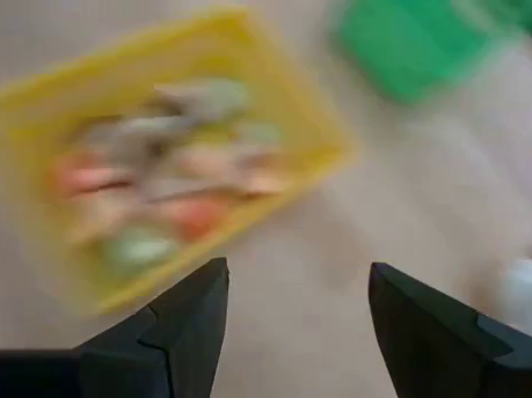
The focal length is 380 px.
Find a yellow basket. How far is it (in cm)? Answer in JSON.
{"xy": [24, 117], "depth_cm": 18.2}
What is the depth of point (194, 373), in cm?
7.3
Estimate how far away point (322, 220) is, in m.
0.256
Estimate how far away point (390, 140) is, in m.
0.291
